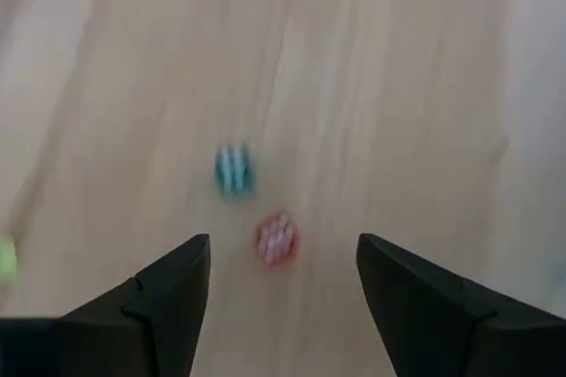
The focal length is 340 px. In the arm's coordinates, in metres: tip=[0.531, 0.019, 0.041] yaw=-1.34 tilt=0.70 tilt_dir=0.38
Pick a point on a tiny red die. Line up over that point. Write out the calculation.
Tiny red die: at (278, 240)
Spot straight below the gripper: (285, 261)
Offset right in the image ≈ -0.002 m
Offset up in the image ≈ 0.009 m
Image right, in the arm's axes = (cos(yaw), sin(yaw)) = (cos(-1.34), sin(-1.34)) = (0.229, -0.973)
Image up, in the arm's axes = (-sin(yaw), cos(yaw)) = (0.973, 0.229)
Move = offset right * image right + offset up * image up = -0.002 * (0.229, -0.973) + 0.009 * (0.973, 0.229) = (0.008, 0.004) m
Target = tip + move = (0.531, 0.019) + (0.008, 0.004) = (0.539, 0.023) m
Length of the move = sqrt(0.008^2 + 0.004^2) = 0.009 m
Lined up before moving (within 0.02 m)? 0.009 < 0.02, so yes
